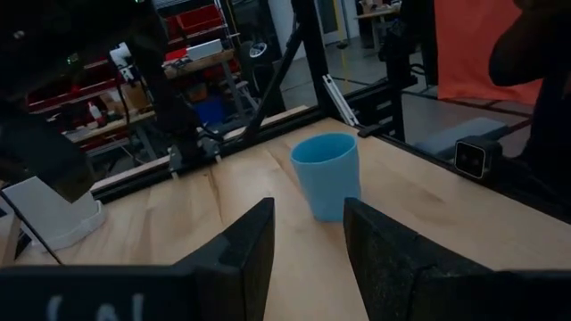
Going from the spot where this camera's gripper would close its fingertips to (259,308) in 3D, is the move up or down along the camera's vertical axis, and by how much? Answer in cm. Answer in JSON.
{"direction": "down", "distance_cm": 1.9}

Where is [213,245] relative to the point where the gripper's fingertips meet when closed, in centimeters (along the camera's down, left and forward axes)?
(0.1, 2.8, -4.1)

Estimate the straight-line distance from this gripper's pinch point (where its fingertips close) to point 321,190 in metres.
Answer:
0.256

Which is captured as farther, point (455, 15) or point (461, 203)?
point (455, 15)

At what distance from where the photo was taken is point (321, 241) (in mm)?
364

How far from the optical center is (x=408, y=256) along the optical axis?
63mm

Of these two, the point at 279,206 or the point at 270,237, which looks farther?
the point at 279,206

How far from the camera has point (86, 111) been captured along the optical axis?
9.617 feet

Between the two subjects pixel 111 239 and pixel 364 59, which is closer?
pixel 111 239

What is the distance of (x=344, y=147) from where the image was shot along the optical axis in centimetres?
39.6

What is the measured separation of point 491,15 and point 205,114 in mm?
2736

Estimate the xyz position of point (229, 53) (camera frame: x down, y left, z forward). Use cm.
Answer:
(-102.8, 54.2, 270.8)

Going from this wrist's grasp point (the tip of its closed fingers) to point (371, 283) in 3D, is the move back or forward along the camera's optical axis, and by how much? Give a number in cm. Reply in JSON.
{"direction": "back", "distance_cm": 2.8}

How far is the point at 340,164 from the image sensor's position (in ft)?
1.125

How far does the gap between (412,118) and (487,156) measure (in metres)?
2.689

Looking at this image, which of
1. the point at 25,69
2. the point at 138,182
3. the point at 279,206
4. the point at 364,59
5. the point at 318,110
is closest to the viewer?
the point at 25,69

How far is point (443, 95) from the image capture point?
3.022 meters

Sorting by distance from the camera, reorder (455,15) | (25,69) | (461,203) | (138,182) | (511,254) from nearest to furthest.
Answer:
(25,69) < (511,254) < (461,203) < (138,182) < (455,15)

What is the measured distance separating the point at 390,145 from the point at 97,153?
3.738 meters

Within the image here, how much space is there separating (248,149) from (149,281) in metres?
0.696

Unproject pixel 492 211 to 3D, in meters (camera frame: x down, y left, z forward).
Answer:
(0.056, -0.238, 0.331)

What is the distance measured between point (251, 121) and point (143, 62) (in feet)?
0.909

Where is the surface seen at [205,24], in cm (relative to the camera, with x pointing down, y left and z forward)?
(-193.3, 113.7, 399.8)

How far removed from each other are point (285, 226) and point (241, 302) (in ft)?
1.179

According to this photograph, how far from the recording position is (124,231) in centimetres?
52.3

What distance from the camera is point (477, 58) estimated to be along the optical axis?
2.553 meters

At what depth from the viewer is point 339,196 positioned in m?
0.366
